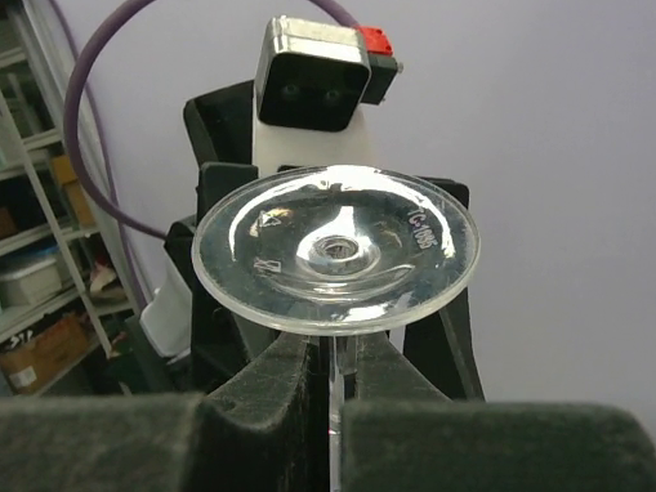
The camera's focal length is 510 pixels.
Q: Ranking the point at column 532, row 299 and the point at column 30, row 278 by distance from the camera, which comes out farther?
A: the point at column 30, row 278
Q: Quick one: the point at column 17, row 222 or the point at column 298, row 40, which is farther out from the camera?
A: the point at column 17, row 222
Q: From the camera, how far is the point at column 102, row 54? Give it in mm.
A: 706 millimeters
